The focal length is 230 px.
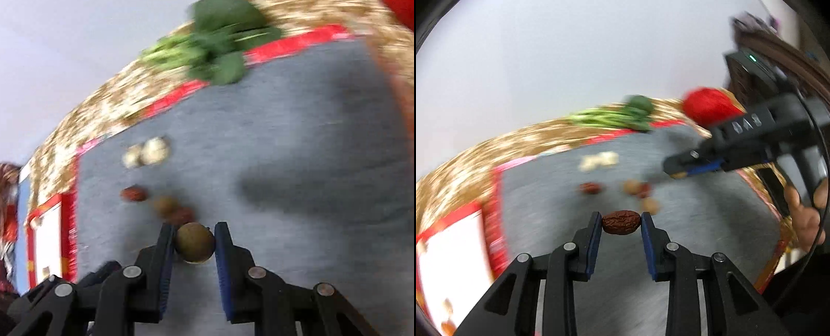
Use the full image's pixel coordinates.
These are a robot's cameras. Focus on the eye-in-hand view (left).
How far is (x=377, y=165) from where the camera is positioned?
0.406ft

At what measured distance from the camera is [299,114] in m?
0.163

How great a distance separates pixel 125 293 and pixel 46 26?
1.201 ft

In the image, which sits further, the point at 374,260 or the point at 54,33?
the point at 54,33

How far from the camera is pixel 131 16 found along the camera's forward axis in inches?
10.10

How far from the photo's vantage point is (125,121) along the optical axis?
0.278 metres

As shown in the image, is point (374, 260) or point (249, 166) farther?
point (249, 166)

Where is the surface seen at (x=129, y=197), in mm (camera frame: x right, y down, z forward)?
(-84, 32, 239)

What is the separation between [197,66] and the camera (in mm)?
203

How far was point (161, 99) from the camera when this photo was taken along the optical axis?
0.822 ft

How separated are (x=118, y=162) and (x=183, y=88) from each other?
12.2 centimetres

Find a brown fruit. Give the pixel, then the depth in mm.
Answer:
(195,242), 104 mm

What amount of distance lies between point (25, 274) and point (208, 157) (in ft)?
2.329

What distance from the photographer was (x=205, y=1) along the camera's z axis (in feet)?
0.551

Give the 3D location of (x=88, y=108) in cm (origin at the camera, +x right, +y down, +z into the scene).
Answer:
(-21.3, -11.0, 36.8)

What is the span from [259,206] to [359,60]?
0.468ft

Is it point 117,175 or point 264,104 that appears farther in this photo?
point 117,175

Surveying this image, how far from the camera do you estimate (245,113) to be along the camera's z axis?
19.0 centimetres
